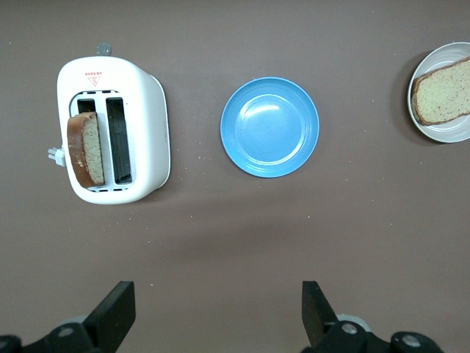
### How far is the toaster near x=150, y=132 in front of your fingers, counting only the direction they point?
28.8 centimetres.

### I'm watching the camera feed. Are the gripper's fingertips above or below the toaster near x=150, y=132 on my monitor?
Below.

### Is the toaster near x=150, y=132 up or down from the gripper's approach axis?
Up.

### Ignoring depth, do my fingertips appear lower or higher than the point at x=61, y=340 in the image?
Higher.

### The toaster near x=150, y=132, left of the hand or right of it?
Left.

